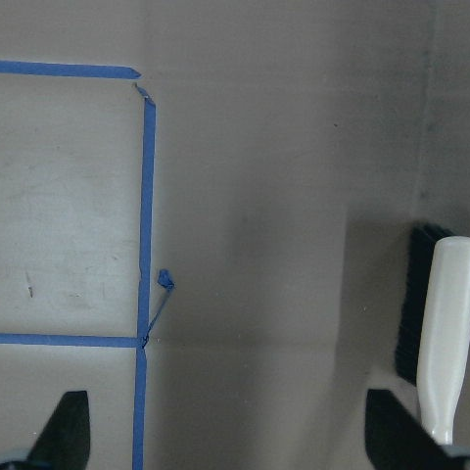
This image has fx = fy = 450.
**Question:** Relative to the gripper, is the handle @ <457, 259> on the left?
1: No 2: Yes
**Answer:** 1: No

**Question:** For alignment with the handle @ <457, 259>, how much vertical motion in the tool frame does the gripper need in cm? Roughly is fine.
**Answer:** 2 centimetres up

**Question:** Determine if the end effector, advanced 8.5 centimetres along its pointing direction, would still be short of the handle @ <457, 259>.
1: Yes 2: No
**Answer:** 1: Yes

